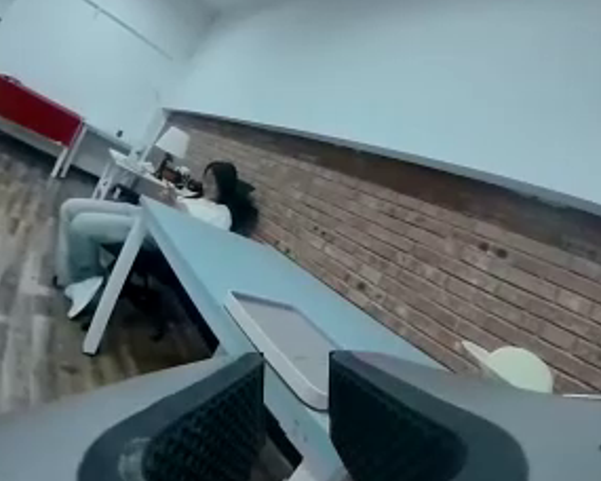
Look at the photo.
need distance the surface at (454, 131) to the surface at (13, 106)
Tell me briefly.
That's roughly 4.03 m.
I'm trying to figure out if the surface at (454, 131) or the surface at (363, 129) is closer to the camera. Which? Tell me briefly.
The surface at (454, 131) is closest.
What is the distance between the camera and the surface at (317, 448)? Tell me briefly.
Close to 0.42 m.
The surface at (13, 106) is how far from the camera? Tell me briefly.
Depth: 2.48 m.
